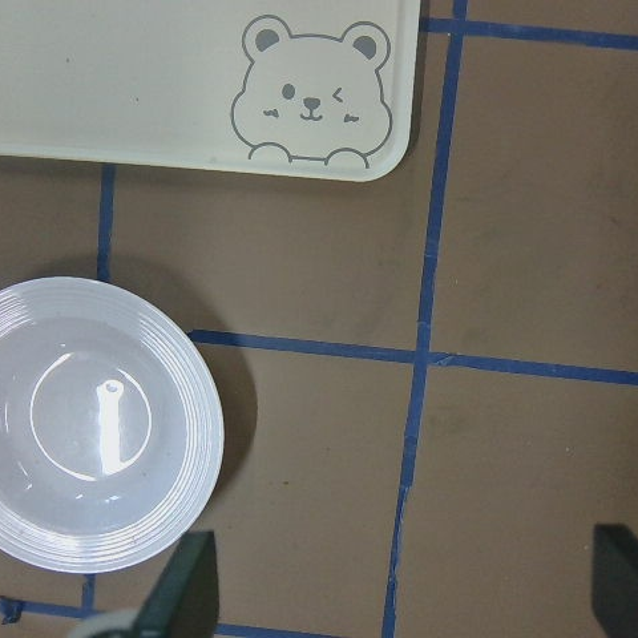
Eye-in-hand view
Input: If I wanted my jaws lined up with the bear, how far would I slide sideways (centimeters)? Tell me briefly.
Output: Close to 4.6 centimeters to the left.
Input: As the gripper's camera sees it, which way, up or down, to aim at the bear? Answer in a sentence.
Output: Go up to aim at the bear.
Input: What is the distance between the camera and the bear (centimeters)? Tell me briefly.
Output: About 44.6 centimeters from the camera.
